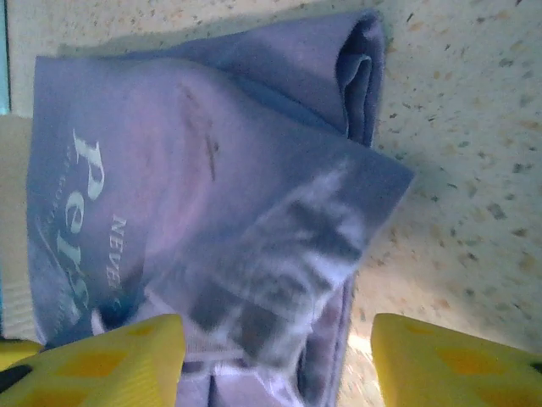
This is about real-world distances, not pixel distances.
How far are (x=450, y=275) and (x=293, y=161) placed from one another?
59mm

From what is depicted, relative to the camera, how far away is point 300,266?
87mm

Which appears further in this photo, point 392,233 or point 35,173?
point 35,173

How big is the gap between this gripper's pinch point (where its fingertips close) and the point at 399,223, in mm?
52

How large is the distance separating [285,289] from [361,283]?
0.142 feet

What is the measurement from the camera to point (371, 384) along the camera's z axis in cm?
12.0

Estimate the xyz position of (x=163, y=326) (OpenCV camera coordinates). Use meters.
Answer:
(-0.027, 0.030, 0.081)

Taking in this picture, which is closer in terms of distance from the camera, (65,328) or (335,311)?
(335,311)

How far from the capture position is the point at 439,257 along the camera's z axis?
0.333ft

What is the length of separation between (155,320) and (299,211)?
47 millimetres

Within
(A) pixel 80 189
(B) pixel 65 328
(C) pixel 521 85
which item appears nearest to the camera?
(C) pixel 521 85

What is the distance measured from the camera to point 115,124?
165 mm

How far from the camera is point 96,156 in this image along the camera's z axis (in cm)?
19.1

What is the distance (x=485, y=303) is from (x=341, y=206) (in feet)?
0.171

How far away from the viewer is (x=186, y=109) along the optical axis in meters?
0.118

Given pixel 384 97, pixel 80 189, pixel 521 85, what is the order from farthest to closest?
pixel 80 189 > pixel 384 97 > pixel 521 85

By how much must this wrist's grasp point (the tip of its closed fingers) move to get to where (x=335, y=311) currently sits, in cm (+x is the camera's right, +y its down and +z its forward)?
(2.3, 0.5, 3.2)

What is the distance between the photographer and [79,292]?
9.20 inches

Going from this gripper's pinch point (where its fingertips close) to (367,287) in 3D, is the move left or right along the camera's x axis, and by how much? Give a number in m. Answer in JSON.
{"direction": "right", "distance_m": 0.032}

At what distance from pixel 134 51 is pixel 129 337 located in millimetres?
187

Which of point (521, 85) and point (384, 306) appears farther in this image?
point (384, 306)

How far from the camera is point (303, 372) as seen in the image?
0.436 ft

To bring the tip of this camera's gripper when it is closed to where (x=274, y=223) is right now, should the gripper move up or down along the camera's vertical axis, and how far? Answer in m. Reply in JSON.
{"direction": "up", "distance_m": 0.030}

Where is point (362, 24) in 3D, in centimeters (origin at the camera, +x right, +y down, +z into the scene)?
(2.8, -5.7, 10.3)

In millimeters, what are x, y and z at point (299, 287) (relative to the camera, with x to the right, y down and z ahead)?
(7, 21, 87)

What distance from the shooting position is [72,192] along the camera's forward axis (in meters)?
0.220

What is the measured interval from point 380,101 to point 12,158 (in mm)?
464
